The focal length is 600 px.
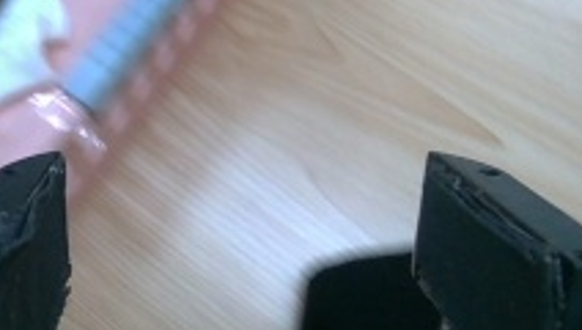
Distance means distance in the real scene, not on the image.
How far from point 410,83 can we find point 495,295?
17.9 centimetres

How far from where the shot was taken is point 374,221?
236 mm

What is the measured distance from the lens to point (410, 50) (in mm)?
260

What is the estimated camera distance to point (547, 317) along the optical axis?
0.248 ft

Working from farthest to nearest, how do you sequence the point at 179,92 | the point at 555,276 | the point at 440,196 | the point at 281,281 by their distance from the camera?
the point at 179,92 → the point at 281,281 → the point at 440,196 → the point at 555,276

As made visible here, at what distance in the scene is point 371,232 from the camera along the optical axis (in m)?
0.23

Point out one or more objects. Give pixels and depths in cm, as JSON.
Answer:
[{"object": "basket", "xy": [160, 1], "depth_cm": 16.6}]

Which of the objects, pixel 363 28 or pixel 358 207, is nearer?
pixel 358 207

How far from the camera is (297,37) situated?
0.850 feet

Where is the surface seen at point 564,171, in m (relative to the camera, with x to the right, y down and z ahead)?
(0.102, 0.003, 0.248)

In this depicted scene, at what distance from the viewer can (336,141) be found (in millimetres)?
245

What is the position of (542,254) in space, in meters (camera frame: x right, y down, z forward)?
(0.029, 0.011, 0.076)

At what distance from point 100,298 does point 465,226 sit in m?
0.16

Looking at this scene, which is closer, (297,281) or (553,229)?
(553,229)

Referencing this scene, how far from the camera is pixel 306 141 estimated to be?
24.4cm

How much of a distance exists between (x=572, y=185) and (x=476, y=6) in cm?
8.3

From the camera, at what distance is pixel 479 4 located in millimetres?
270

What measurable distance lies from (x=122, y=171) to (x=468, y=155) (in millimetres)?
137
